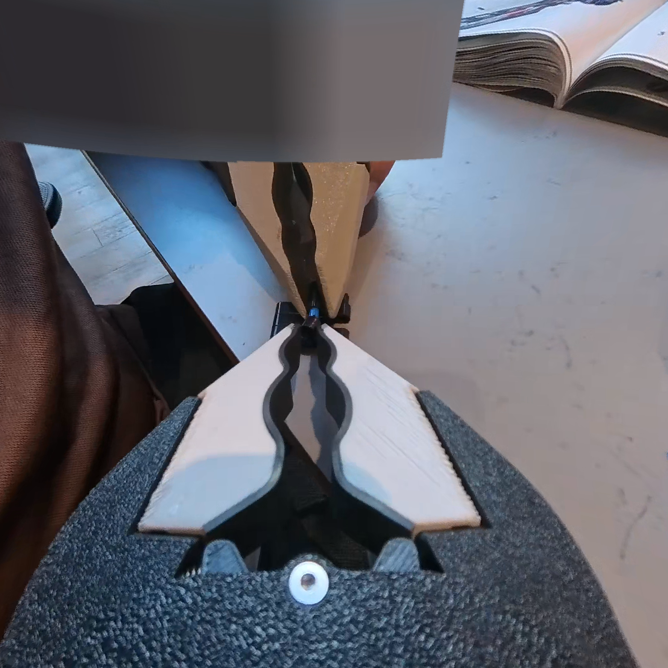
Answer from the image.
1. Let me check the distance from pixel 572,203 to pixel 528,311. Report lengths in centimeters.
9.6 centimetres.
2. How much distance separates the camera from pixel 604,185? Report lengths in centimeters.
23.9 centimetres.
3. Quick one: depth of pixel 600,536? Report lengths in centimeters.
12.1 centimetres.
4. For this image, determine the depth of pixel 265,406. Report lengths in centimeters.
8.9 centimetres.
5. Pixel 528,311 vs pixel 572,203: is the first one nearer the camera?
Yes.
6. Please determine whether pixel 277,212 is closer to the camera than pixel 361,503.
No.
